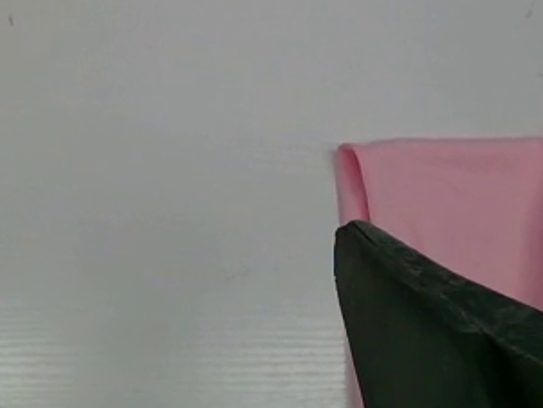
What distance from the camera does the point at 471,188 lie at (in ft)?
1.507

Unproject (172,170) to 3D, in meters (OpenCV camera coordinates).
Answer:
(-0.058, -0.019, 0.403)

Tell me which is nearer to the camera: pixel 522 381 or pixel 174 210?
pixel 522 381

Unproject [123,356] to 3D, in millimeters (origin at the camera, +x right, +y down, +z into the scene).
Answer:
(-77, 78, 362)

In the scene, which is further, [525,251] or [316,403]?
[525,251]

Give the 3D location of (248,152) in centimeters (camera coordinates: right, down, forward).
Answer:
(-1.5, -3.1, 42.2)

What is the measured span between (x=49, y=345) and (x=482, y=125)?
0.306 m

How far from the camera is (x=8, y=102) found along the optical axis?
0.385m

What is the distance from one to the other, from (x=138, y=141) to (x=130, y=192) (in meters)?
0.032

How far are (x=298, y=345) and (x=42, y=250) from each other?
147 mm

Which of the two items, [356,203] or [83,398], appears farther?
[356,203]

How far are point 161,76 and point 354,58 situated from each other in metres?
0.130

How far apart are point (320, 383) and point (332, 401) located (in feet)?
0.037

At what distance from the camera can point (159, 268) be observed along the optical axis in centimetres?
38.3

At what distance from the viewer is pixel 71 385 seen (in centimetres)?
35.0

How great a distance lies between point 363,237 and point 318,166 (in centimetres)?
29.9

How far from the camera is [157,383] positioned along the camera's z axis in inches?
14.31

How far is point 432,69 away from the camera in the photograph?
1.587 ft

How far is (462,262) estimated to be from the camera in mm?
441

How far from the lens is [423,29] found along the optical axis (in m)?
0.493

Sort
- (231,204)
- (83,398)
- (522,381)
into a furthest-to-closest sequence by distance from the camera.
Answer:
(231,204) > (83,398) > (522,381)

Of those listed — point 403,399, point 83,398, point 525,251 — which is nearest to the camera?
point 403,399

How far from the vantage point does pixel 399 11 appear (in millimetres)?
493
